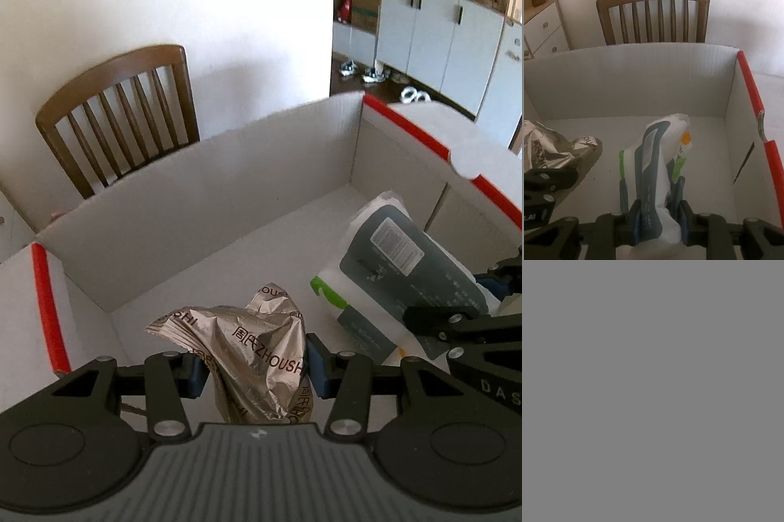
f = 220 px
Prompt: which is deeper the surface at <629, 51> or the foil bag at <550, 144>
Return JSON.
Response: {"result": "surface at <629, 51>"}

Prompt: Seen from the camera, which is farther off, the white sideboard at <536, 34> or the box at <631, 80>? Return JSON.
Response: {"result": "white sideboard"}

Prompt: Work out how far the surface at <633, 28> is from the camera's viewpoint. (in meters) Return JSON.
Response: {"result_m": 0.875}

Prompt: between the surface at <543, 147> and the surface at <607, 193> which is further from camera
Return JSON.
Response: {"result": "surface at <607, 193>"}

